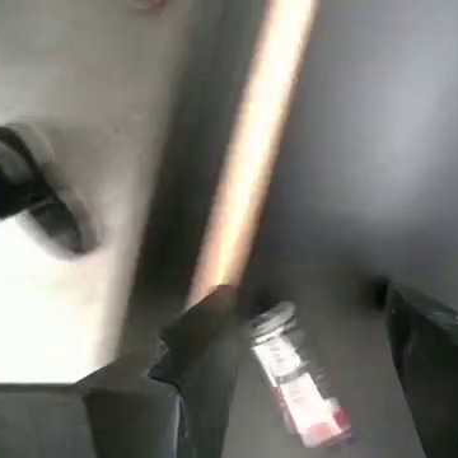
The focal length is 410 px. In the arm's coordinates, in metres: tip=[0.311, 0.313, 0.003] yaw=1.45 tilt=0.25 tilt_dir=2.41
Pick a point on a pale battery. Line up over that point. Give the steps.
Pale battery: pixel (295, 381)
Spot straight below the gripper: (305, 288)
Offset right in the image ≈ -0.004 m
Offset up in the image ≈ -0.025 m
Image right, in the arm's axes = (cos(yaw), sin(yaw)) = (cos(1.45), sin(1.45)) = (0.121, 0.993)
Image up, in the arm's axes = (-sin(yaw), cos(yaw)) = (-0.993, 0.121)
Move = offset right × image right + offset up × image up = -0.004 × (0.121, 0.993) + (-0.025) × (-0.993, 0.121) = (0.024, -0.007) m
New position = tip + move = (0.311, 0.313) + (0.024, -0.007) = (0.335, 0.306) m
Length of the move = √(0.024² + (-0.007)²) = 0.025 m
Lined up before moving (within 0.02 m)? 0.025 ≥ 0.02, so no
